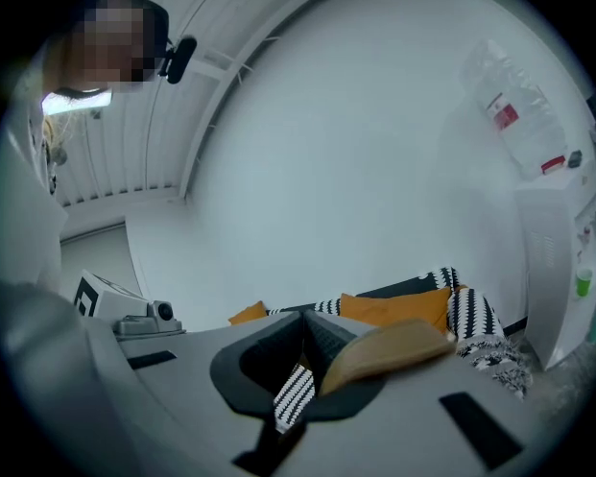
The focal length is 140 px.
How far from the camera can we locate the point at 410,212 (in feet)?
1.909

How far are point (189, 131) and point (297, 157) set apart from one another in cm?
169.3

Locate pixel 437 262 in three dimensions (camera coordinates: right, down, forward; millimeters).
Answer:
(671, 116, 533)

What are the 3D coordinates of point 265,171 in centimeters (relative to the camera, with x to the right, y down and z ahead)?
(-25.9, -53.0, 107.8)

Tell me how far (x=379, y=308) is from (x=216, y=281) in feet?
7.665

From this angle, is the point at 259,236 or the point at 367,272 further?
the point at 259,236

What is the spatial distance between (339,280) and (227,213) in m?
1.328

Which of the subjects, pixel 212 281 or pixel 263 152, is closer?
pixel 263 152

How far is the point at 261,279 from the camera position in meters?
1.383

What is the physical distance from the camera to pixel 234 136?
123.7 centimetres

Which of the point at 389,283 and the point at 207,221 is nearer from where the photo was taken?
the point at 389,283

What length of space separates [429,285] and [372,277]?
0.302 metres

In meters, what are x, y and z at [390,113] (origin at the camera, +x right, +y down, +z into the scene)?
(0.454, -0.626, 0.515)

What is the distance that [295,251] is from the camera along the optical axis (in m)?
1.058

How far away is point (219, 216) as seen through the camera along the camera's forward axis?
1649 mm

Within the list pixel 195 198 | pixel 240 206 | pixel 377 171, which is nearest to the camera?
pixel 377 171

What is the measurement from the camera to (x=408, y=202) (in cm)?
57.8

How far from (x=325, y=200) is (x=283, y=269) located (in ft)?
2.120

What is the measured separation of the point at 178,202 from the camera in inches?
82.44

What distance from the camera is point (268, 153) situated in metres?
1.027

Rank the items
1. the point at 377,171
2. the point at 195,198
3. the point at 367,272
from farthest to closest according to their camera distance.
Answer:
the point at 195,198 > the point at 367,272 > the point at 377,171

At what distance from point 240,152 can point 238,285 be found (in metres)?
1.497

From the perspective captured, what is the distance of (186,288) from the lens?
5.836 ft
